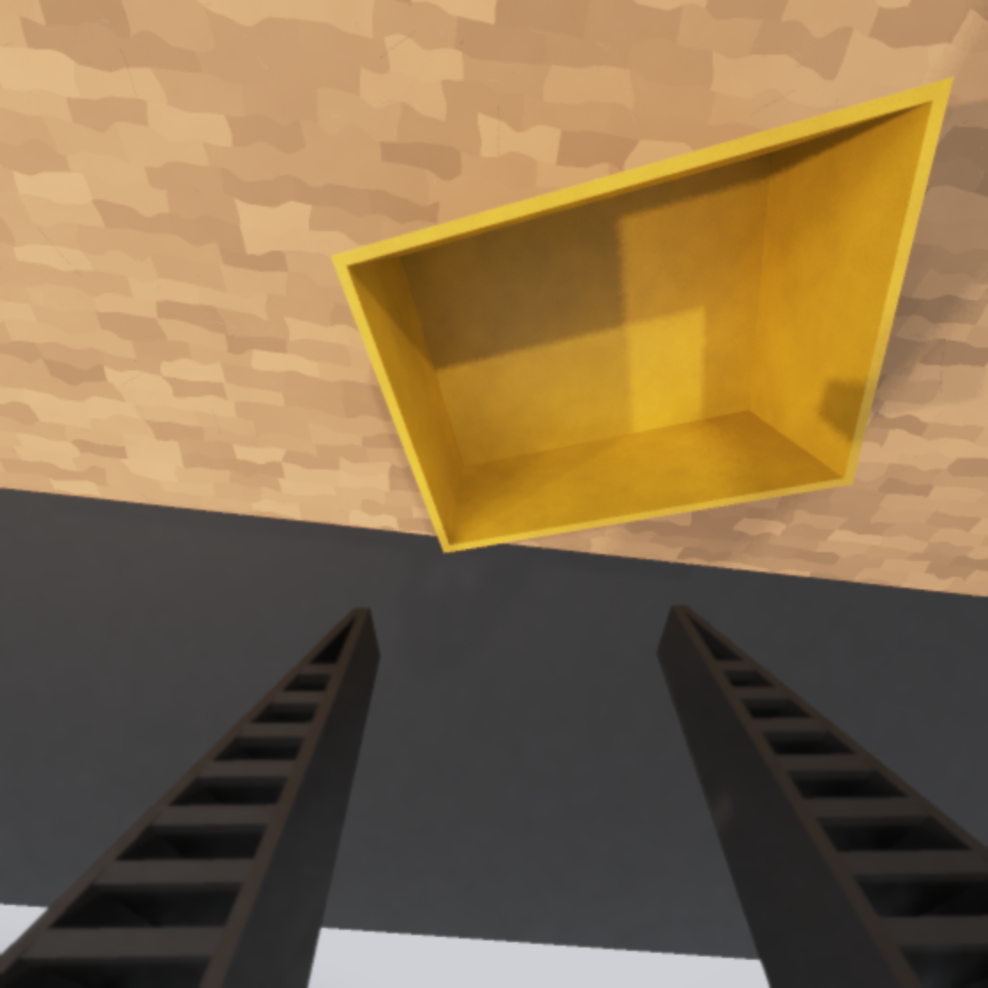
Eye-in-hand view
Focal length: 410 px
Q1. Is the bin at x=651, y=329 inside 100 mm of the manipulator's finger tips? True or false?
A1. false

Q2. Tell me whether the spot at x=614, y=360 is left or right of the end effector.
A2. right

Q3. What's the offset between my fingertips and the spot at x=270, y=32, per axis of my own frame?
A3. left: 98 mm; up: 151 mm; forward: 186 mm

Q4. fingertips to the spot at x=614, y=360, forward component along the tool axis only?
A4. 177 mm

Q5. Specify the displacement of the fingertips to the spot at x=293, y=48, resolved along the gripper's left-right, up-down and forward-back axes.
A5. left: 90 mm; up: 147 mm; forward: 186 mm

